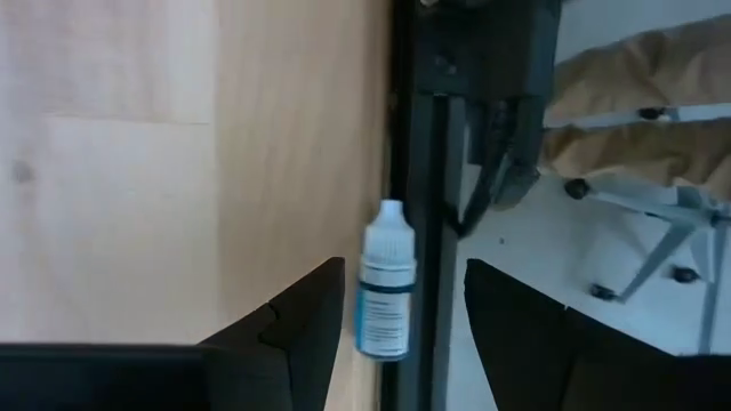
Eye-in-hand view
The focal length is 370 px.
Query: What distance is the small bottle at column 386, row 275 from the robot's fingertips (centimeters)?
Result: 0.5 cm
